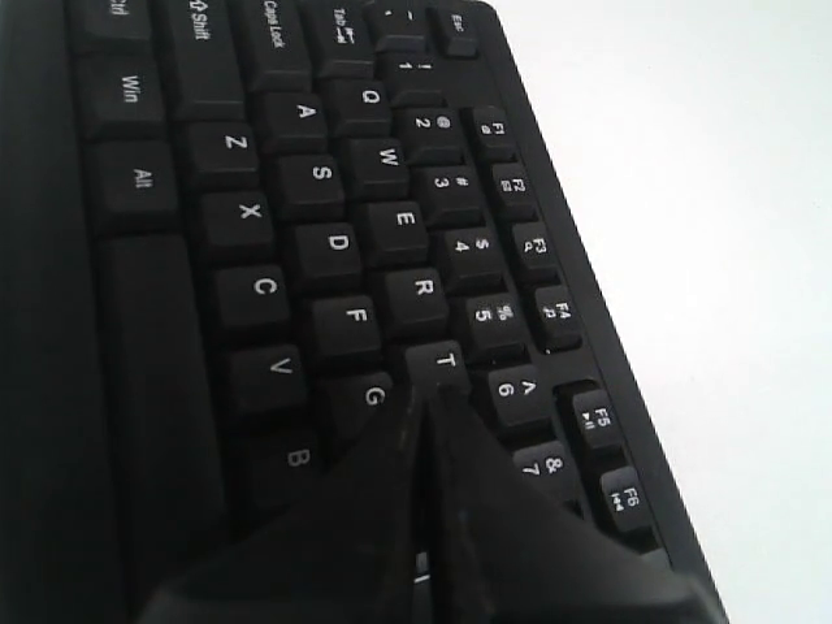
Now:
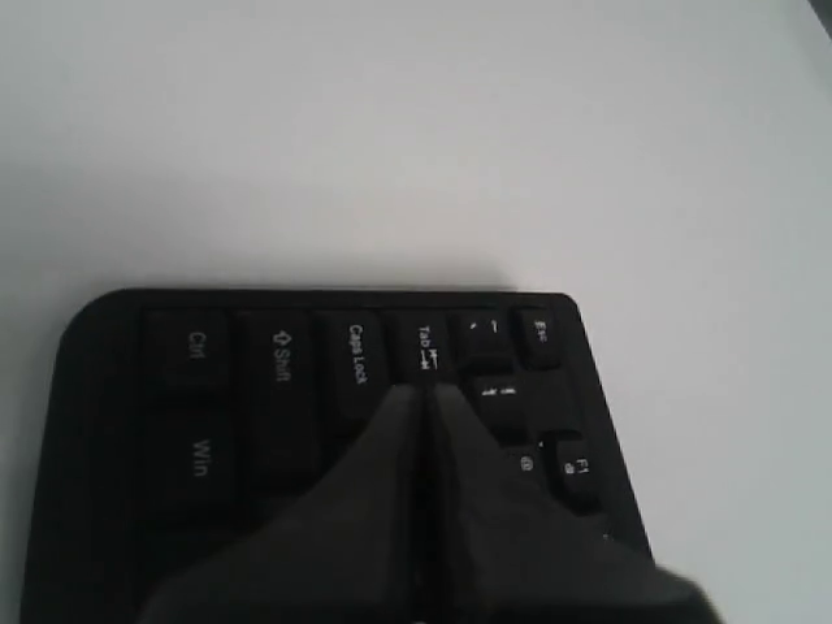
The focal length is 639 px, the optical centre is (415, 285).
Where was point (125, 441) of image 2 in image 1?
[59, 75]
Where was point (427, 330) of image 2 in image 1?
[342, 12]
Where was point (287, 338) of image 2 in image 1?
[203, 5]
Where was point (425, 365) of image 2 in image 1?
[342, 40]
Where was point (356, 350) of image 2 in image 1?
[272, 21]
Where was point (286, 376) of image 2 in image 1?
[205, 35]
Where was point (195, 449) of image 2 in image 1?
[124, 82]
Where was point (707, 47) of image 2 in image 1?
out of view
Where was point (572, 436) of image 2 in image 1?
[489, 106]
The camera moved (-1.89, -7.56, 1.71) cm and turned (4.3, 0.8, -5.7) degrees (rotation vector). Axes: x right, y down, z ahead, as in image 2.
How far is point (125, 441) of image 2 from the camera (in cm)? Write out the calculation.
Same point in image 1: (59, 75)
Lens distortion: small
Corrected for the turn = (59, 75) rotated by (-4.3, -0.8, 5.7) degrees = (76, 92)
Parallax in y = 92 - 441 = -349 px
Pixels from centre = 92 - 285 = -193 px
Depth = (focal length * move down - pixels from centre * move ahead) / parallax = (639 * (-7.56) - (-193) * 1.71) / (-349) = (-4830.84 - (-330.03)) / (-349) = -4500.81 / (-349) = 12.9 cm
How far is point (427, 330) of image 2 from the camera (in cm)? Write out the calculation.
Same point in image 1: (342, 12)
Lens distortion: small
Corrected for the turn = (342, 12) rotated by (-4.3, -0.8, 5.7) degrees = (360, 61)
Parallax in y = 61 - 330 = -269 px
Pixels from centre = 61 - 285 = -224 px
Depth = (focal length * move down - pixels from centre * move ahead) / parallax = (639 * (-7.56) - (-224) * 1.71) / (-269) = (-4830.84 - (-383.04)) / (-269) = -4447.8 / (-269) = 16.5 cm
